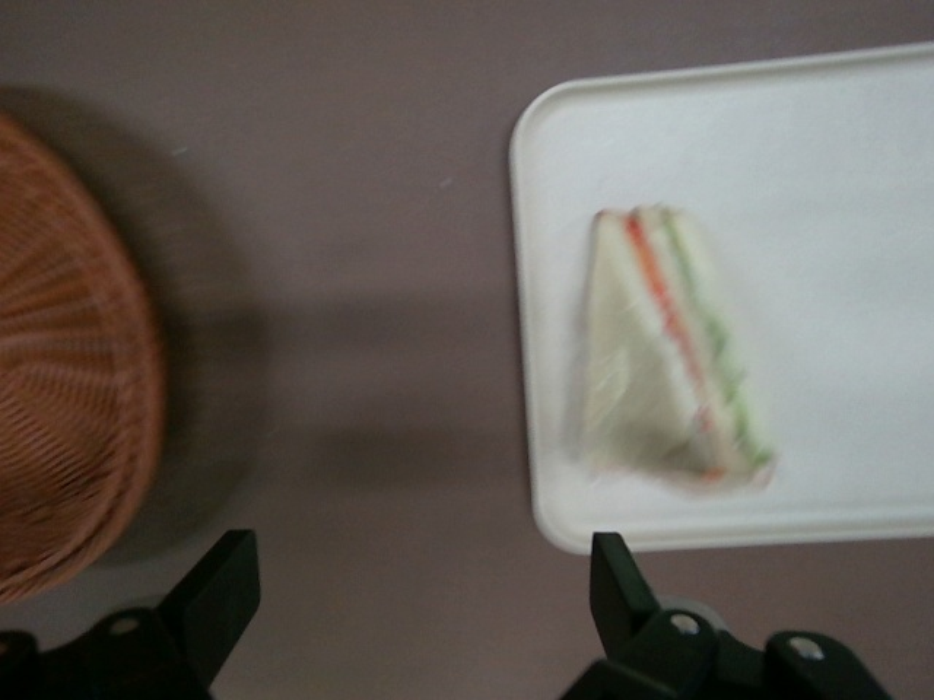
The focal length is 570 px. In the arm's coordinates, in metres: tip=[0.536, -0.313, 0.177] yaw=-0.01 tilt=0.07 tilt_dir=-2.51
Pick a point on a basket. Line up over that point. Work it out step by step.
Basket: pixel (67, 423)
Spot straight below the gripper: (466, 384)
Gap right in the image ≈ -0.237 m
Gap up in the image ≈ -0.020 m
Image right, in the arm's axes = (cos(yaw), sin(yaw)) = (cos(-0.01), sin(-0.01)) = (1.000, -0.010)
Image up, in the arm's axes = (-sin(yaw), cos(yaw)) = (0.010, 1.000)
Move = gap right × image right + gap up × image up = -0.237 × (1.000, -0.010) + (-0.020) × (0.010, 1.000) = (-0.237, -0.018) m
Target = tip + move = (0.536, -0.313) + (-0.237, -0.018) = (0.299, -0.331) m
Length of the move = √((-0.237)² + (-0.018)²) = 0.238 m
Lined up to begin with (within 0.02 m)? 0.238 ≥ 0.02, so no
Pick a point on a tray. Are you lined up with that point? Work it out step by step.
Tray: pixel (543, 503)
Spot straight below the gripper: (466, 384)
Gap right in the image ≈ 0.046 m
Gap up in the image ≈ -0.076 m
Image right, in the arm's axes = (cos(yaw), sin(yaw)) = (cos(-0.01), sin(-0.01)) = (1.000, -0.010)
Image up, in the arm's axes = (-sin(yaw), cos(yaw)) = (0.010, 1.000)
Move = gap right × image right + gap up × image up = 0.046 × (1.000, -0.010) + (-0.076) × (0.010, 1.000) = (0.045, -0.076) m
Target = tip + move = (0.536, -0.313) + (0.045, -0.076) = (0.581, -0.389) m
Length of the move = √(0.045² + (-0.076)²) = 0.088 m
Lined up (within 0.02 m)? 0.088 ≥ 0.02, so no
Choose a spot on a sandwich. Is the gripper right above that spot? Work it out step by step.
Sandwich: pixel (674, 352)
Spot straight below the gripper: (466, 384)
Gap right in the image ≈ 0.119 m
Gap up in the image ≈ 0.020 m
Image right, in the arm's axes = (cos(yaw), sin(yaw)) = (cos(-0.01), sin(-0.01)) = (1.000, -0.010)
Image up, in the arm's axes = (-sin(yaw), cos(yaw)) = (0.010, 1.000)
Move = gap right × image right + gap up × image up = 0.119 × (1.000, -0.010) + 0.020 × (0.010, 1.000) = (0.119, 0.019) m
Target = tip + move = (0.536, -0.313) + (0.119, 0.019) = (0.655, -0.294) m
Length of the move = √(0.119² + 0.019²) = 0.121 m
Lined up (within 0.02 m)? 0.121 ≥ 0.02, so no
